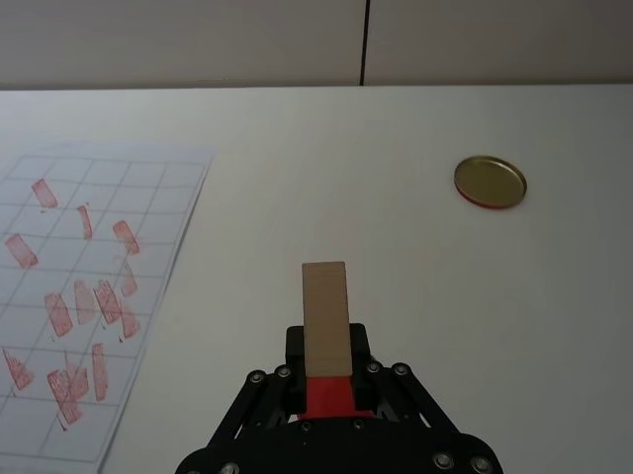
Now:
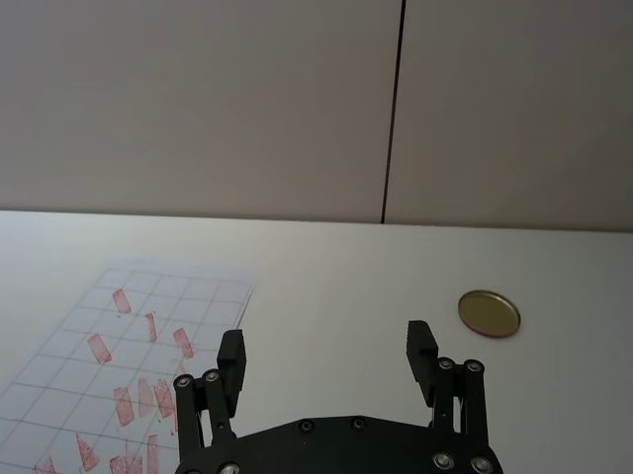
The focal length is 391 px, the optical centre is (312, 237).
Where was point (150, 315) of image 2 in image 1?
[83, 208]
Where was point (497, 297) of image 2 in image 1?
[500, 163]
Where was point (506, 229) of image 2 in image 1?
[509, 86]
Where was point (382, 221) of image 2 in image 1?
[361, 83]
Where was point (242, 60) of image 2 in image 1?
out of view
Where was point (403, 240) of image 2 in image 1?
[387, 104]
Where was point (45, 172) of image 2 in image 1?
out of view
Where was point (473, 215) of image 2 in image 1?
[471, 70]
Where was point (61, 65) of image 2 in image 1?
out of view
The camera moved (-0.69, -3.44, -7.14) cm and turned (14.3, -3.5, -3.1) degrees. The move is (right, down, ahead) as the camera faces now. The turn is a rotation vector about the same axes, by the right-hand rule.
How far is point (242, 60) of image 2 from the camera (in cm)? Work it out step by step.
Match in image 1: out of view, so can't triangulate
Depth by eye ≈ 40.7 cm
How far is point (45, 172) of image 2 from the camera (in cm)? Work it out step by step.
Match in image 1: out of view, so can't triangulate
Depth by eye ≈ 52.9 cm
